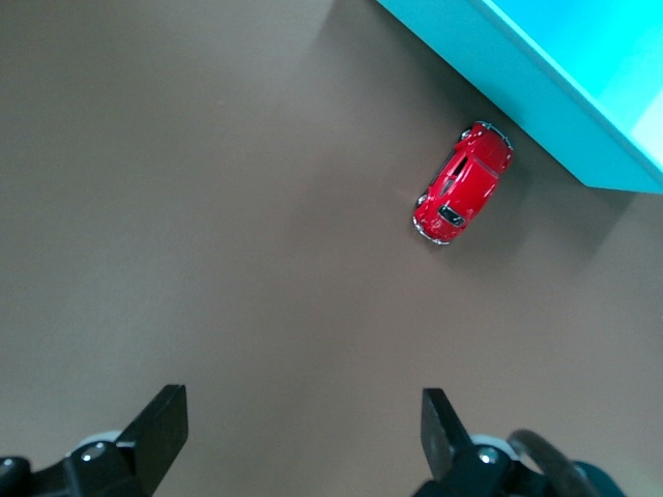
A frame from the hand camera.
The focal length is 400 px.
The real width of the toy at <463, 183> is roughly 4.8 centimetres.
The overall length of the toy at <463, 183> works out to 11.1 centimetres.
